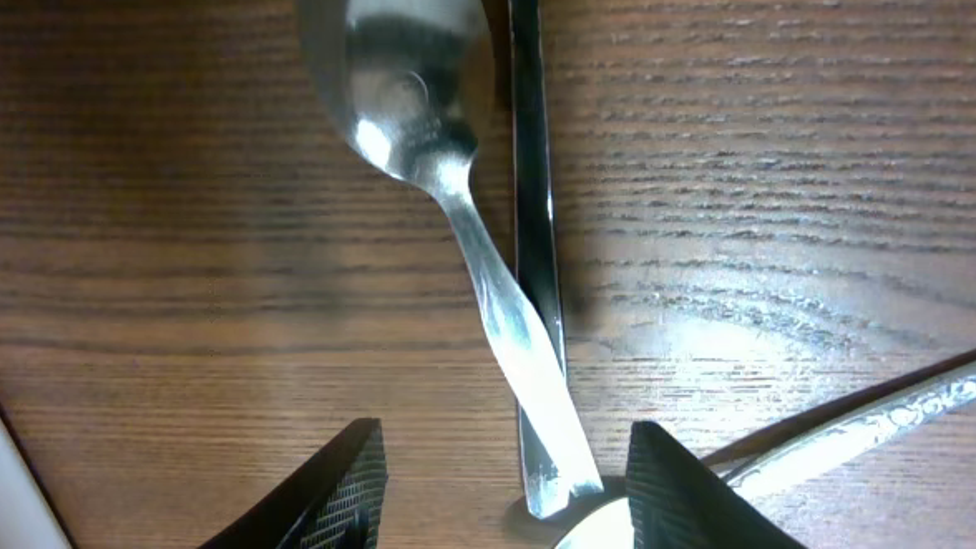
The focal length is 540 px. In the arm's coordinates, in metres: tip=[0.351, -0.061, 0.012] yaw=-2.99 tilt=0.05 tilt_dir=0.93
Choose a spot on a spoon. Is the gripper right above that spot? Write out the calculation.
Spoon: pixel (389, 52)
Spot straight below the gripper: (503, 375)
Offset right in the image: about -0.019 m
Offset up in the image: about 0.064 m
Image right, in the arm's axes = (cos(yaw), sin(yaw)) = (cos(-2.99), sin(-2.99)) = (-0.989, -0.151)
Image up, in the arm's axes = (-sin(yaw), cos(yaw)) = (0.151, -0.989)
Move = offset right * image right + offset up * image up = -0.019 * (-0.989, -0.151) + 0.064 * (0.151, -0.989) = (0.028, -0.060) m
Goal = tip + move = (0.351, -0.061) + (0.028, -0.060) = (0.379, -0.121) m
Distance to move = sqrt(0.028^2 + (-0.060)^2) = 0.066 m
Lined up (within 0.02 m)? 0.066 >= 0.02, so no
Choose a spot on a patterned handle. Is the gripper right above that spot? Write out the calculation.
Patterned handle: pixel (903, 417)
Spot straight below the gripper: (503, 375)
Offset right in the image: about 0.087 m
Offset up in the image: about -0.009 m
Image right, in the arm's axes = (cos(yaw), sin(yaw)) = (cos(-2.99), sin(-2.99)) = (-0.989, -0.151)
Image up, in the arm's axes = (-sin(yaw), cos(yaw)) = (0.151, -0.989)
Move = offset right * image right + offset up * image up = 0.087 * (-0.989, -0.151) + (-0.009) * (0.151, -0.989) = (-0.087, -0.004) m
Goal = tip + move = (0.351, -0.061) + (-0.087, -0.004) = (0.264, -0.065) m
Distance to move = sqrt((-0.087)^2 + (-0.004)^2) = 0.087 m
Lined up (within 0.02 m)? 0.087 >= 0.02, so no
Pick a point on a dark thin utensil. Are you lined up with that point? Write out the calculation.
Dark thin utensil: pixel (530, 201)
Spot straight below the gripper: (503, 375)
Offset right in the image: about 0.005 m
Offset up in the image: about 0.039 m
Image right, in the arm's axes = (cos(yaw), sin(yaw)) = (cos(-2.99), sin(-2.99)) = (-0.989, -0.151)
Image up, in the arm's axes = (-sin(yaw), cos(yaw)) = (0.151, -0.989)
Move = offset right * image right + offset up * image up = 0.005 * (-0.989, -0.151) + 0.039 * (0.151, -0.989) = (0.001, -0.039) m
Goal = tip + move = (0.351, -0.061) + (0.001, -0.039) = (0.352, -0.100) m
Distance to move = sqrt(0.001^2 + (-0.039)^2) = 0.039 m
Lined up (within 0.02 m)? 0.039 >= 0.02, so no
